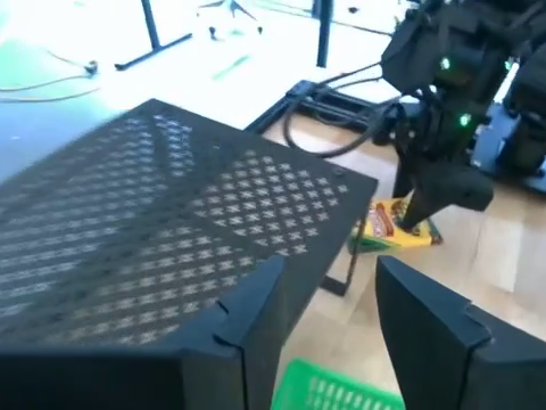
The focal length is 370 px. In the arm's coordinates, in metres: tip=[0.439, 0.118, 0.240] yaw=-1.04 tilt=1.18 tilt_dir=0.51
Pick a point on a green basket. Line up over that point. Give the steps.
Green basket: at (313, 388)
Spot straight below the gripper: (306, 391)
Error right in the picture ≈ 0.016 m
Error up in the picture ≈ 0.049 m
Picture right, in the arm's axes = (cos(yaw), sin(yaw)) = (cos(-1.04), sin(-1.04)) = (0.506, -0.862)
Picture up, in the arm's axes = (-sin(yaw), cos(yaw)) = (0.862, 0.506)
Move = error right × picture right + error up × picture up = 0.016 × (0.506, -0.862) + 0.049 × (0.862, 0.506) = (0.050, 0.011) m
Goal = tip + move = (0.439, 0.118) + (0.050, 0.011) = (0.489, 0.129) m
Length of the move = √(0.050² + 0.011²) = 0.051 m
Lined up before moving (within 0.02 m)? 0.051 ≥ 0.02, so no
